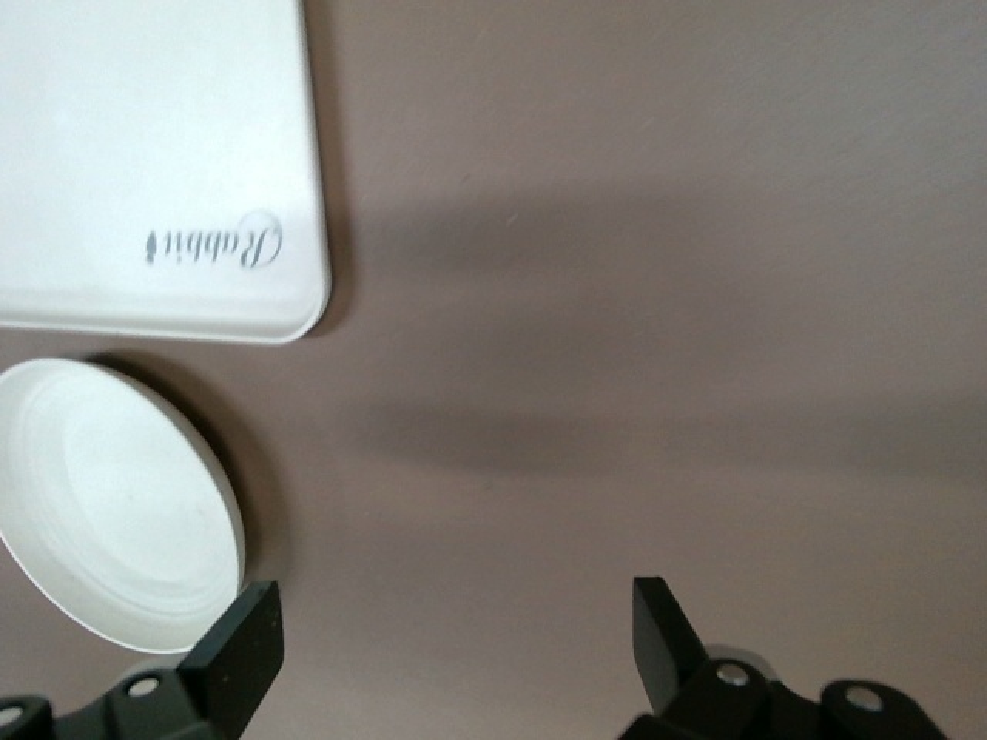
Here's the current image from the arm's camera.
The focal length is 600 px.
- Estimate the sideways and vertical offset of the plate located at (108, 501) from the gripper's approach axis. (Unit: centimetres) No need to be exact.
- The sideways and vertical offset from the gripper's axis to the plate located at (108, 501) is 23 centimetres to the left and 4 centimetres down.
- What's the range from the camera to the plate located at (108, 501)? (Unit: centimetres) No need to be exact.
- Roughly 37 centimetres from the viewpoint.
